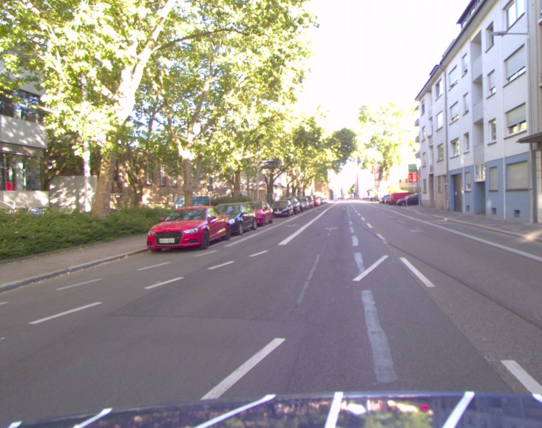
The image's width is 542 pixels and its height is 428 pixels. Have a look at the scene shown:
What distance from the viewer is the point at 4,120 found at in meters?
27.9

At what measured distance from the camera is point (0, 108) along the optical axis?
1095 inches

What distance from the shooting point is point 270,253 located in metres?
12.1

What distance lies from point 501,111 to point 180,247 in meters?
17.7

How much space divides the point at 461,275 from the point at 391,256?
270cm

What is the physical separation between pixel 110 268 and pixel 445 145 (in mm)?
28347

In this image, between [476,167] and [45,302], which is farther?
[476,167]

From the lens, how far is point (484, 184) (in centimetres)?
2367

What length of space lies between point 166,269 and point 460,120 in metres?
24.6

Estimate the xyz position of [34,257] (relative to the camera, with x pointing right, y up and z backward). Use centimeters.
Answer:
(-635, -117, -1229)

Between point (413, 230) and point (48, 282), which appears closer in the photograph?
point (48, 282)

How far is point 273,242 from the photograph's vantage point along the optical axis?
1490cm

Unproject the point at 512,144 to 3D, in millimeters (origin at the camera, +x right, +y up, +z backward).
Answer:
(12431, 3569, -17656)

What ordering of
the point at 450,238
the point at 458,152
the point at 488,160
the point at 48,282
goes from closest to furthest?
the point at 48,282 → the point at 450,238 → the point at 488,160 → the point at 458,152

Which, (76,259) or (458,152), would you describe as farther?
(458,152)

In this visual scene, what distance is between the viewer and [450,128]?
2924 cm

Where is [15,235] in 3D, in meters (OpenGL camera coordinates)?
(-7.06, -0.56, -12.69)

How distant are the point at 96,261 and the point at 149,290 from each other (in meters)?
4.87

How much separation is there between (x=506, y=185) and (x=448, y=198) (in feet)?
38.3

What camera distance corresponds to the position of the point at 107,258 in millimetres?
12689

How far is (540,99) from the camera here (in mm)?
14815

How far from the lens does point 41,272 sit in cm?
1078

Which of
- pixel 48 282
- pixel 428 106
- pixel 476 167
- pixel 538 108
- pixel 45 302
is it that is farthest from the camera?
pixel 428 106
